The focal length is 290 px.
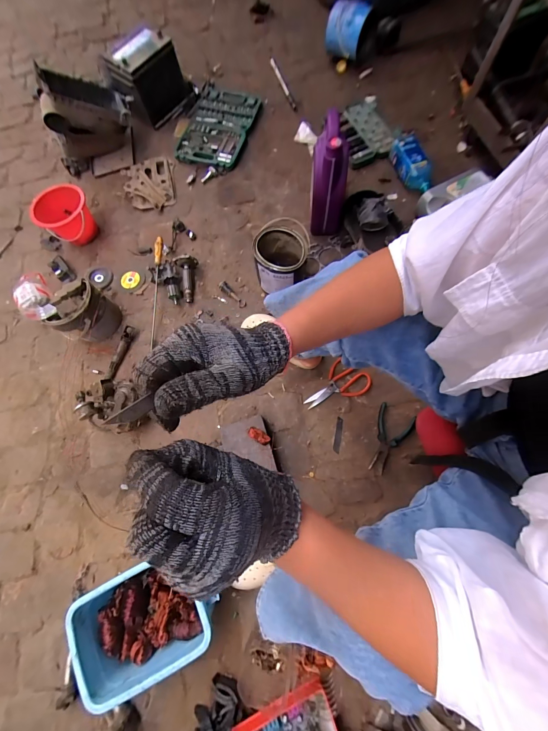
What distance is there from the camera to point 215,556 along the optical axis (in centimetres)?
16.2

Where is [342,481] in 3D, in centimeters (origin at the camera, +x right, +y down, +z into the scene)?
(17.7, 30.0, 75.7)

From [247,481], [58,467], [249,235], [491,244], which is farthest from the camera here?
[249,235]

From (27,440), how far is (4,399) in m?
0.14

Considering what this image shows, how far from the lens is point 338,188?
0.83 m

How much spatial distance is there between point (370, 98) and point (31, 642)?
1.94m

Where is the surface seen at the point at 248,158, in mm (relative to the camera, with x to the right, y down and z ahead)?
(-92, -744, 1055)

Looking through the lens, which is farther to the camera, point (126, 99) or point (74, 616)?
point (126, 99)

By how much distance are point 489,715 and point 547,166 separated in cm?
37.4

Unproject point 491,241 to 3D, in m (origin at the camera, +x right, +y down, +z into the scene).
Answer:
(0.171, -0.098, 0.230)

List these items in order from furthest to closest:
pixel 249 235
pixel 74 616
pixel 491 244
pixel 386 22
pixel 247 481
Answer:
1. pixel 386 22
2. pixel 249 235
3. pixel 74 616
4. pixel 491 244
5. pixel 247 481

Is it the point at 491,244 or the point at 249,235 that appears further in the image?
the point at 249,235

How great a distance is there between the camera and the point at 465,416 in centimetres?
45.1

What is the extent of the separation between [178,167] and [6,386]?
35.42 inches

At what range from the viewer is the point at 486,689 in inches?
8.34

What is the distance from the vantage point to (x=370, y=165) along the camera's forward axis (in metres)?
1.04

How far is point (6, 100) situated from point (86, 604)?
5.794ft

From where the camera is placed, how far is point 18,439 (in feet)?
2.71

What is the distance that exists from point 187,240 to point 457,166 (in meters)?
0.98

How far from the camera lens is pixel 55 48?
3.733 feet

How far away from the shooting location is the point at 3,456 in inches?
32.20

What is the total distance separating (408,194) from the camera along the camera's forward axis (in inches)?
39.48

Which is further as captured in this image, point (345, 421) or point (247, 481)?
point (345, 421)
